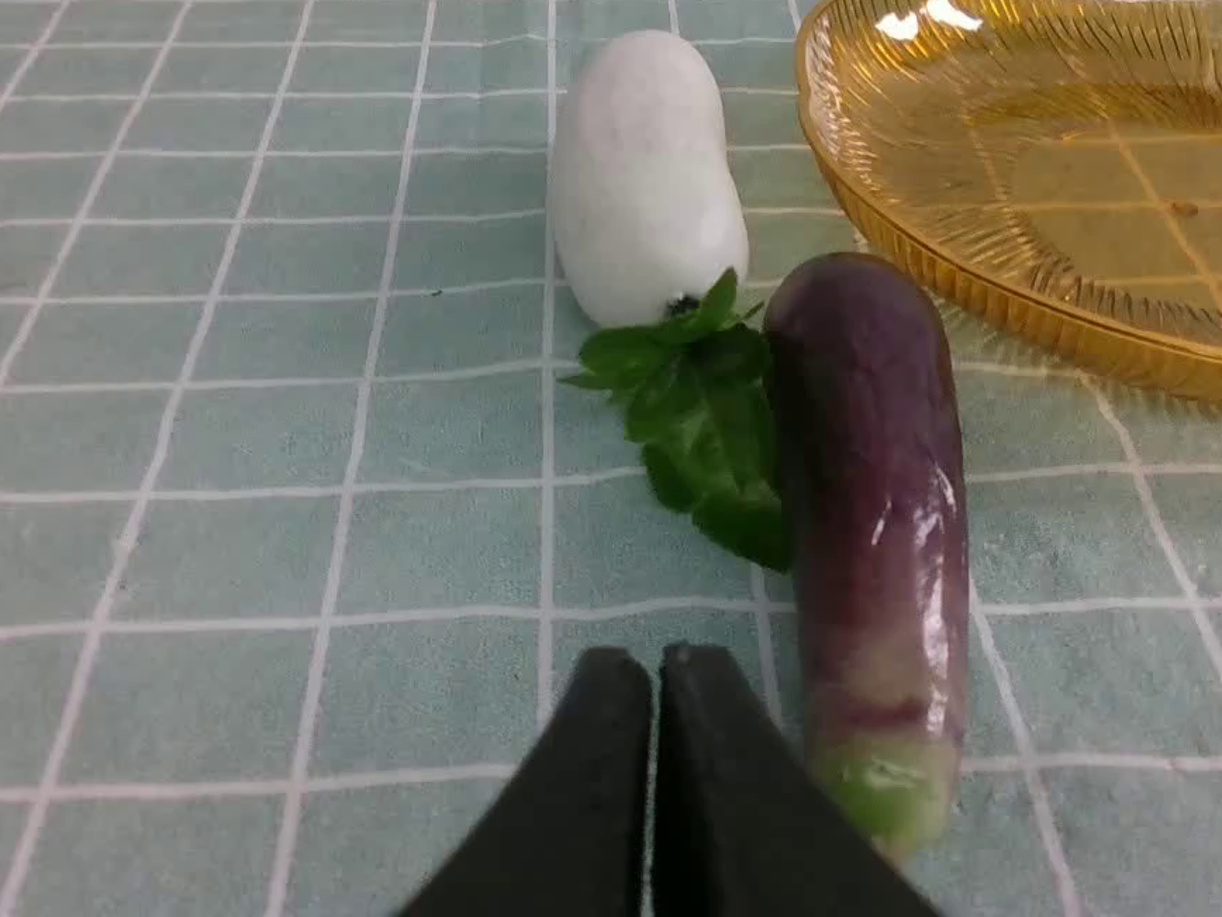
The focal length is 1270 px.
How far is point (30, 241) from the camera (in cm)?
37.4
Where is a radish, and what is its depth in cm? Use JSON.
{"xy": [645, 207], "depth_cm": 29.8}
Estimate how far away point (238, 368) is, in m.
0.331
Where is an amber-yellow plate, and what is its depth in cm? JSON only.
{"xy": [1170, 140], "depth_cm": 41.8}
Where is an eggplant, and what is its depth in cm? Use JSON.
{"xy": [858, 344], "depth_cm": 26.8}
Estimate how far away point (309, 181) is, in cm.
39.9
